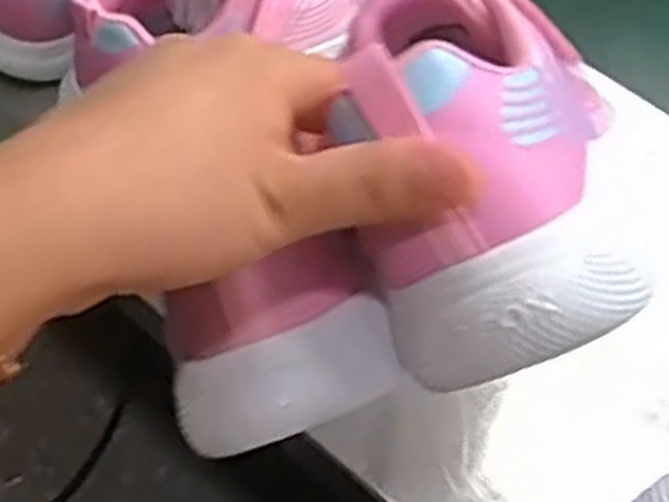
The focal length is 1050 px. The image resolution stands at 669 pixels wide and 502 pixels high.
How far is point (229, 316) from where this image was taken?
29.7 centimetres

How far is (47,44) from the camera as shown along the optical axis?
0.524 meters

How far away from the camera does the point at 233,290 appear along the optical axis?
11.63 inches

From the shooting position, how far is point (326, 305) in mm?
303

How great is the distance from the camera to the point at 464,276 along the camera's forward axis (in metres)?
0.264

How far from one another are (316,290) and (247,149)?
0.063 m

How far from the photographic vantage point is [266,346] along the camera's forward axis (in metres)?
0.294

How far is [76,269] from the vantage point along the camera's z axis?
0.773 ft

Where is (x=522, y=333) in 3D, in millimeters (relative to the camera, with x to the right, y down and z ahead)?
(46, 20, 258)

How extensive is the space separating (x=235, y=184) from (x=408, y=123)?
0.153 feet

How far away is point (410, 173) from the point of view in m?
0.251

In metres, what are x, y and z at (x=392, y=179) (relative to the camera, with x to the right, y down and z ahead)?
(0.014, -0.017, 0.252)

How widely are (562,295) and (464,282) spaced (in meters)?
0.024

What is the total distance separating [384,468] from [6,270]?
0.273 meters

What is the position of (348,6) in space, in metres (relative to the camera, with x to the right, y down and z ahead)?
(0.007, -0.130, 0.548)

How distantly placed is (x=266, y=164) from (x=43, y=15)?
11.70 inches

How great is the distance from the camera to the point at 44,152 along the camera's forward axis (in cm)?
23.7
